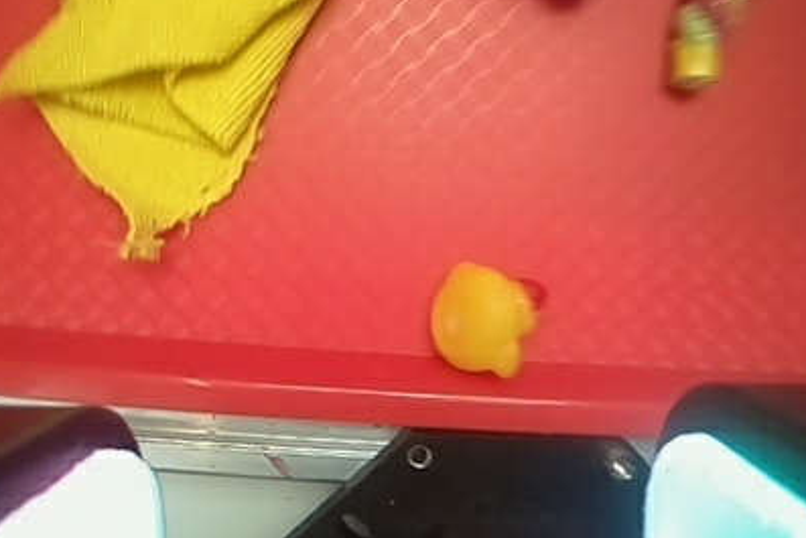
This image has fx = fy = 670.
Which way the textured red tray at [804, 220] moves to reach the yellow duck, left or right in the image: left.
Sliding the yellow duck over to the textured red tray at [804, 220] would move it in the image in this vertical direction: up.
